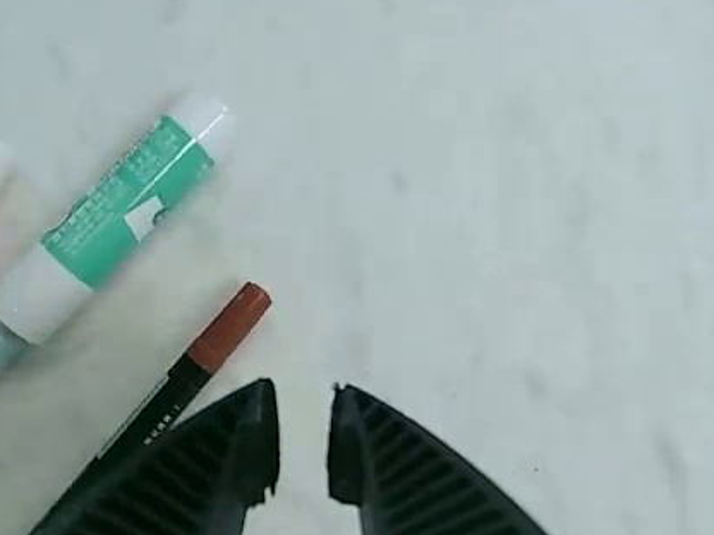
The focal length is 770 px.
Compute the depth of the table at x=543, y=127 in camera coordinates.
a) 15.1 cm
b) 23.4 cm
b
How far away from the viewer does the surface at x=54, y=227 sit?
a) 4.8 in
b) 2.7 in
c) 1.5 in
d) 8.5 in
d
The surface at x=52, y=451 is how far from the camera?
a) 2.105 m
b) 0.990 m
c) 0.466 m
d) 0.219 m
d
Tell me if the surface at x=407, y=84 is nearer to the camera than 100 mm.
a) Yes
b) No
b
